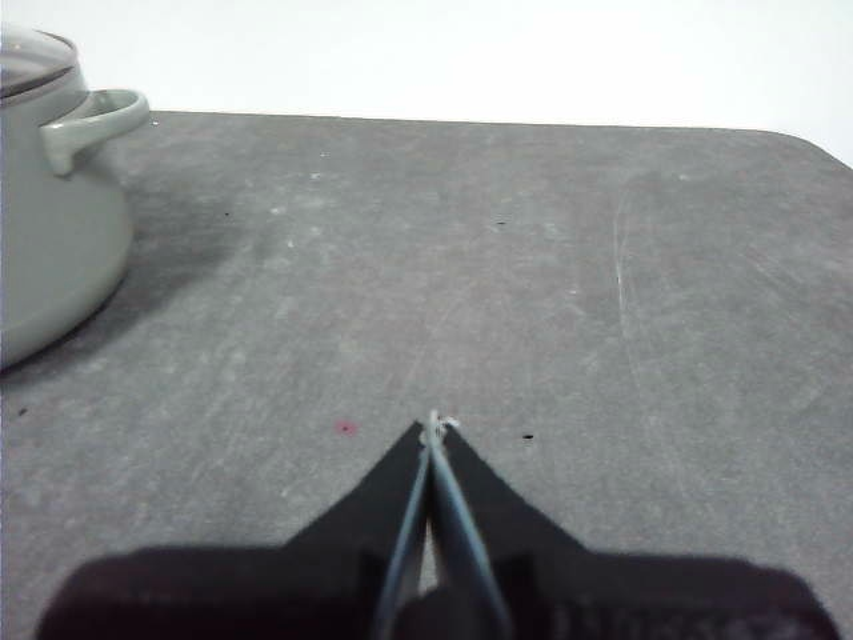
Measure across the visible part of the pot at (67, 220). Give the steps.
Real size ≈ 14.8 cm
Edge pixels: (74, 48), (74, 326)
Size in the image = 326 - 48 = 278 px
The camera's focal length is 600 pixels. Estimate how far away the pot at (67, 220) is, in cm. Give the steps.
Distance from the camera = focal length · real size / size in the image = 600 · 14.8 / 278 = 31.9 cm
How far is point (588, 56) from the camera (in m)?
0.681
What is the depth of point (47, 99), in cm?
28.5
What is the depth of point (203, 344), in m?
0.349
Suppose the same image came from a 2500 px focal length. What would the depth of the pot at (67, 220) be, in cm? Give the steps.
Distance from the camera = focal length · real size / size in the image = 2500 · 14.8 / 278 = 133.1 cm
